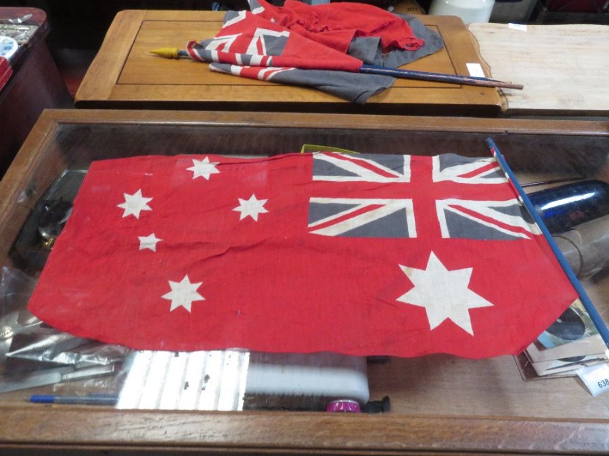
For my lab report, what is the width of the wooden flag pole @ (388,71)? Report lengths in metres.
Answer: Close to 0.012 metres.
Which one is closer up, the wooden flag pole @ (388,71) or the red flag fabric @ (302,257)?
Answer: That would be the red flag fabric.
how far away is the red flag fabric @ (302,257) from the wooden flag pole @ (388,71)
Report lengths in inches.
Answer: About 20.9 inches apart.
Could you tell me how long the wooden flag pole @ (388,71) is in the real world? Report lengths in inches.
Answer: It measures roughly 31.2 inches.
